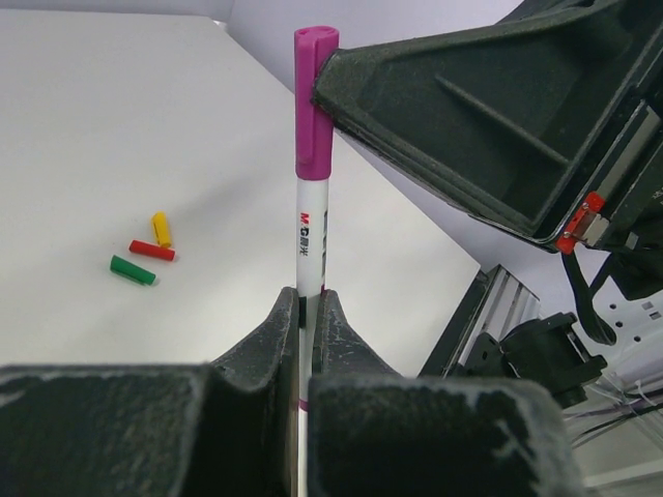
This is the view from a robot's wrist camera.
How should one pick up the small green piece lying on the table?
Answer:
Grip it gently across its narrow sides.
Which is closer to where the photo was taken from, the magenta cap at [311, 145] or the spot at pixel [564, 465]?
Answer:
the spot at pixel [564, 465]
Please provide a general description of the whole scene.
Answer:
A dark gripper holds an upright marker with a white barrel and a magenta cap above a pale tabletop. Three small cylindrical pieces, coloured yellow, red and green, lie on the table to the left. Dark equipment and some cables are visible beyond the table's edge on the right.
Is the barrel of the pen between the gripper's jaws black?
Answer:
No, the barrel is white.
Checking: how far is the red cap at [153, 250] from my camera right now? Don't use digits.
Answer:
forty centimetres
